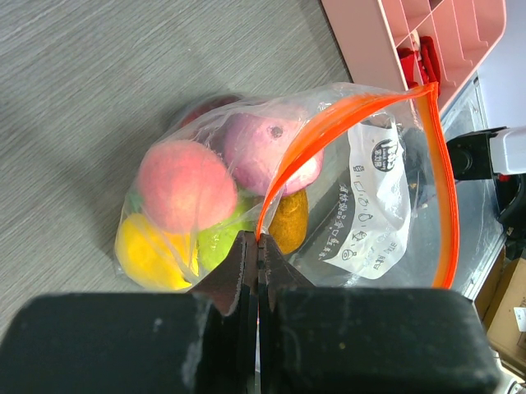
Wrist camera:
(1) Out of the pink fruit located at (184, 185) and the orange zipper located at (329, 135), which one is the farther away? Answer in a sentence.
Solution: Between the pink fruit located at (184, 185) and the orange zipper located at (329, 135), the object deeper in the scene is the pink fruit.
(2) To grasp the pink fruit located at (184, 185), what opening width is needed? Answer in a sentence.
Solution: To fit around the pink fruit located at (184, 185), the fingers should spread 6.3 centimetres.
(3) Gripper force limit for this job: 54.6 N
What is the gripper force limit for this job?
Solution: 54.6 N
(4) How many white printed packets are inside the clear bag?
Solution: One
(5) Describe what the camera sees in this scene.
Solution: A clear plastic bag with an orange-edged opening lies on a grey surface, with several colourful fruit-like items and a white printed packet inside. The dark gripper is at the bottom of the view, right by the bag's opening. Part of a pink plastic organiser with compartments shows at the top right.
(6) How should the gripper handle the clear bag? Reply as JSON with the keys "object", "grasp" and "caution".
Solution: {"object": "clear plastic bag", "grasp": "pinch the orange edge at the opening", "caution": "move slowly so the items inside do not spill out"}
